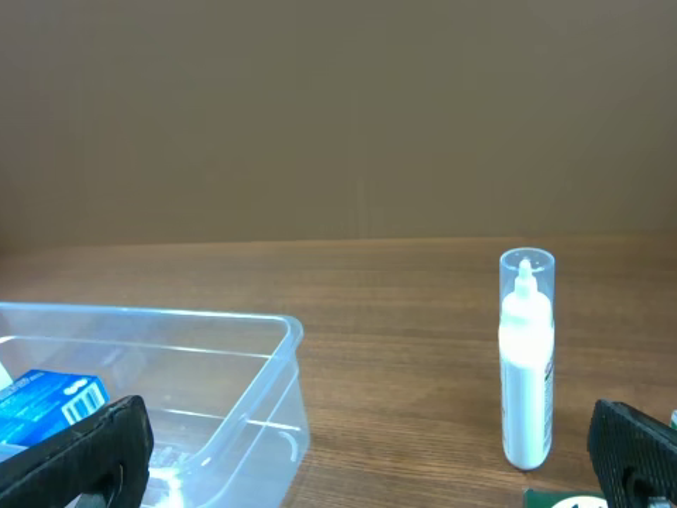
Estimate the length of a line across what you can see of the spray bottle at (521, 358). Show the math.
Real span ≈ 2.8 cm
Opposite edges: (500, 358), (551, 359)
Span in the image = √((551 - 500)² + (359 - 358)²) = 51 px
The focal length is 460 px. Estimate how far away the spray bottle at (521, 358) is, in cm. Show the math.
Distance = focal length · real span / span in the image = 460 · 2.8 / 51 = 25.3 cm
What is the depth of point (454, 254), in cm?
59.1
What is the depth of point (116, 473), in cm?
8.1
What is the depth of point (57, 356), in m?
0.391
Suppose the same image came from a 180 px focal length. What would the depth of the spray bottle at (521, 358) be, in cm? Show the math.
Distance = focal length · real span / span in the image = 180 · 2.8 / 51 = 9.9 cm
